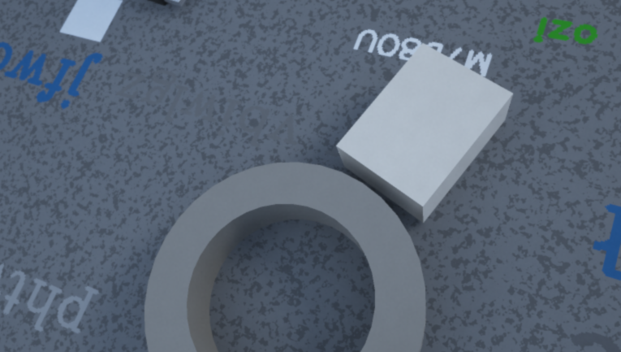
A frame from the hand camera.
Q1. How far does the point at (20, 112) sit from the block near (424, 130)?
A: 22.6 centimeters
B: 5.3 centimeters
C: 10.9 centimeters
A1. A

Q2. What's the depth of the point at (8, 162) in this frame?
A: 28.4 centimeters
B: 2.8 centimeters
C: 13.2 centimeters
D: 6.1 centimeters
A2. A

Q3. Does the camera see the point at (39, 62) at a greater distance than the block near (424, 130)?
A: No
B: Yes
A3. B

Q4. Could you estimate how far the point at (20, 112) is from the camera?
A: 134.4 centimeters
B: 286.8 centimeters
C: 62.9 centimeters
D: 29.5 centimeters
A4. D

